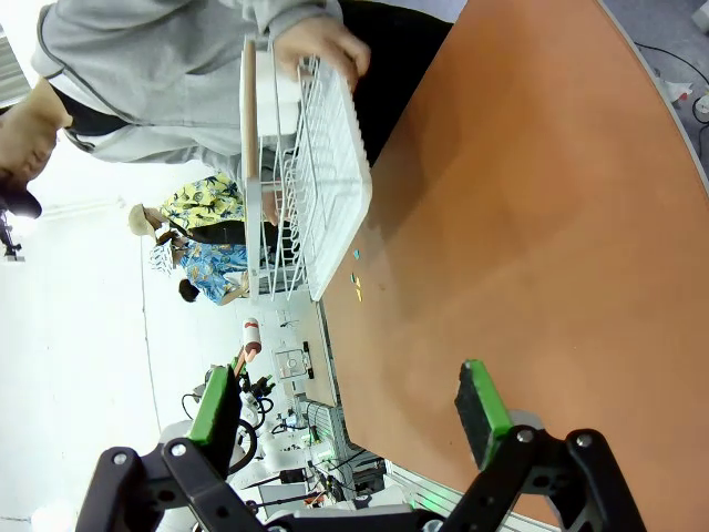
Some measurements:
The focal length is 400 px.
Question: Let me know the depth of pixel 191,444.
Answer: That's 9.2 cm.

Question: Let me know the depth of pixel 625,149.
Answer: That's 25.2 cm.

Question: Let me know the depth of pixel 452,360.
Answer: That's 56.0 cm.

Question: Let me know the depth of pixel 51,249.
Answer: That's 340.0 cm.

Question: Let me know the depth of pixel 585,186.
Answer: That's 30.1 cm.

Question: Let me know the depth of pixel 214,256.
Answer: That's 240.6 cm.

